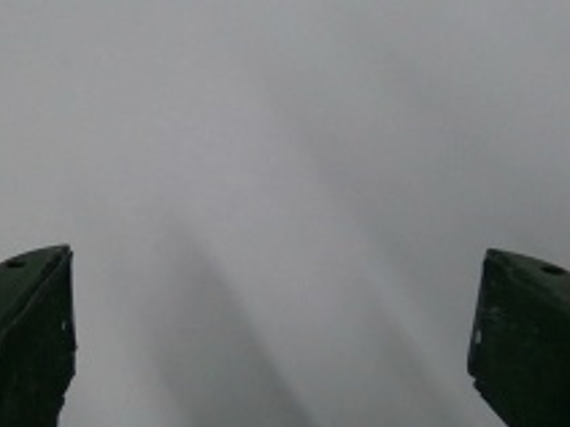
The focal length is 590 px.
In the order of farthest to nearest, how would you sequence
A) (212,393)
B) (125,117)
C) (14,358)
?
1. (125,117)
2. (212,393)
3. (14,358)

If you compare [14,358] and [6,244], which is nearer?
[14,358]

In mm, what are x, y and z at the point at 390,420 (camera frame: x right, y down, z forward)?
(22, 43, 124)

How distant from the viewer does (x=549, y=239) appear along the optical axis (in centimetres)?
13.5

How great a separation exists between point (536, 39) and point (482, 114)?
0.081 feet

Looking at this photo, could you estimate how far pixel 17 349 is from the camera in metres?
0.067

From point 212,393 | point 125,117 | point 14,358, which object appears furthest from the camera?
point 125,117

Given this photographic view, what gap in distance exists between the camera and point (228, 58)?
0.160m

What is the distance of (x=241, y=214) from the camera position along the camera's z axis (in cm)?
14.4

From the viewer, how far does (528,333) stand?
82 mm

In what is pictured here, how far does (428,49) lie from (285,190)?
0.170 ft

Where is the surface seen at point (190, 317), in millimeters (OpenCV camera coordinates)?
(-22, 24, 136)

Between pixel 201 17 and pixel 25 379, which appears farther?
pixel 201 17

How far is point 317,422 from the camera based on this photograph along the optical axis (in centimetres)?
12.5

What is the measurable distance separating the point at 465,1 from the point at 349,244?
72 mm

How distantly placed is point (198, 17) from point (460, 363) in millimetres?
113

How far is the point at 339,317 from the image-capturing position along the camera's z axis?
133 mm

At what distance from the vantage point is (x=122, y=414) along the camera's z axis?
13.0cm

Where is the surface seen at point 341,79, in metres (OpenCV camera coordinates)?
(0.014, -0.034, 0.155)

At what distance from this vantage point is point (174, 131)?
15.4cm

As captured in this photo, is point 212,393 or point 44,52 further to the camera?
point 44,52

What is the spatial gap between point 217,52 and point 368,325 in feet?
0.274

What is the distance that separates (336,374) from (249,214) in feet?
0.139
